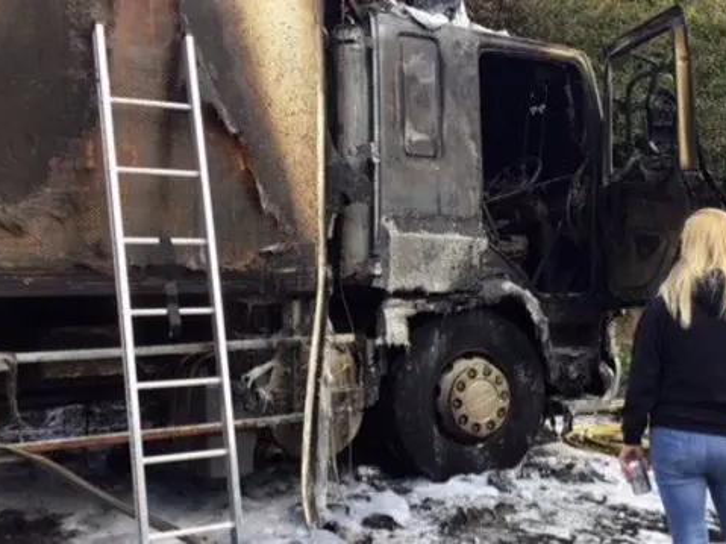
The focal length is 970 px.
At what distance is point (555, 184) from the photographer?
6497 millimetres

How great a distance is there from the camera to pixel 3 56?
156 inches

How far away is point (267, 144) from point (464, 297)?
4.88 ft

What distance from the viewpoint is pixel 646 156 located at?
5.81 meters

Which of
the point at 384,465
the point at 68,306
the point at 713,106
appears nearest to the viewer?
the point at 68,306

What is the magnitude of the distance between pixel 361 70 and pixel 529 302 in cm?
164

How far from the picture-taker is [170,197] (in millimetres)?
4344

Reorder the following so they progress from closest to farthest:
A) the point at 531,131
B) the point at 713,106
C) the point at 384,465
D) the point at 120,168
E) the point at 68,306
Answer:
1. the point at 120,168
2. the point at 68,306
3. the point at 384,465
4. the point at 531,131
5. the point at 713,106

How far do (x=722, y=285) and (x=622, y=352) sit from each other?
312 inches

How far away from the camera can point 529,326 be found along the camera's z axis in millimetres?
5733

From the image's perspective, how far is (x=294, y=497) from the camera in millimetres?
5273

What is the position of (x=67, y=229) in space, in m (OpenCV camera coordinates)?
(-1.24, -0.18, 4.12)

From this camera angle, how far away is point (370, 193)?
5.04 meters

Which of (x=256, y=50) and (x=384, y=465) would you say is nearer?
(x=256, y=50)

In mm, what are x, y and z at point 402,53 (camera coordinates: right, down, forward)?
(209, -1154, 5149)

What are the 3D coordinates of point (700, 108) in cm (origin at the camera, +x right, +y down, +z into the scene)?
(423, -205, 1211)

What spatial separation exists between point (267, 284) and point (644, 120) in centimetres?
263

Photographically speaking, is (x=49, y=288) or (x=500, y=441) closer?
(x=49, y=288)

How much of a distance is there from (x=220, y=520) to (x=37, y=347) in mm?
1270

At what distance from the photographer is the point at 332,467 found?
198 inches

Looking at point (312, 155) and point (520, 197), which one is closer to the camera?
point (312, 155)

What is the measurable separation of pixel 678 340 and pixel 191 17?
2546 mm

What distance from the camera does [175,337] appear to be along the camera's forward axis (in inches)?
174
